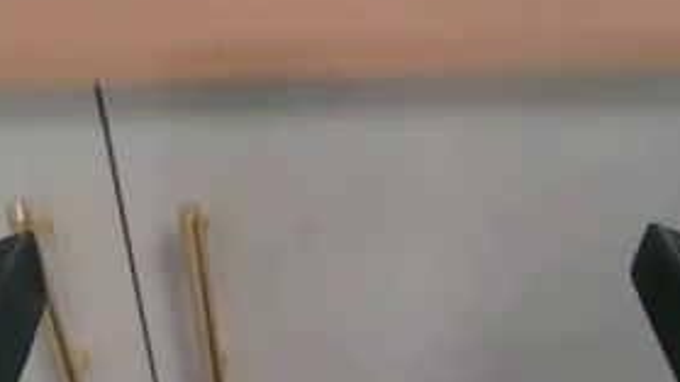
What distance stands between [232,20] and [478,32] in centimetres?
9.8

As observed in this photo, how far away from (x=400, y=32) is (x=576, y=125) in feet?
0.30

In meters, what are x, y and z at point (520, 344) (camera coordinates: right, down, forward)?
(0.101, 0.087, 0.447)

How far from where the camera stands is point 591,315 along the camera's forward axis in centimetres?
43.4

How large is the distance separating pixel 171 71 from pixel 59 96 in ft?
0.17

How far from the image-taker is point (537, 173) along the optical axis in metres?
0.37

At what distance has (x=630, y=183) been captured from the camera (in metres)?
0.38

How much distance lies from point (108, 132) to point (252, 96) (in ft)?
0.22

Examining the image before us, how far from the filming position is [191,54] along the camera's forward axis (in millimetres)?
322

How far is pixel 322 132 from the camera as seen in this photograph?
13.80 inches

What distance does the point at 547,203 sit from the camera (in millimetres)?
382

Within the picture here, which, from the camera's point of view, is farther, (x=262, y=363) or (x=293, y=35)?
(x=262, y=363)

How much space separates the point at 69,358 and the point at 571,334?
0.28m

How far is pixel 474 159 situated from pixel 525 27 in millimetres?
64

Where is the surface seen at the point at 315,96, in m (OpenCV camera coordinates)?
(-0.011, -0.039, 0.340)

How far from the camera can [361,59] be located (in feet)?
1.07

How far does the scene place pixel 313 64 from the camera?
328 mm

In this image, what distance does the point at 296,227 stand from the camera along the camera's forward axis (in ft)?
1.26

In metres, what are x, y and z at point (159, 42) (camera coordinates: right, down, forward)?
(-0.073, -0.059, 0.320)
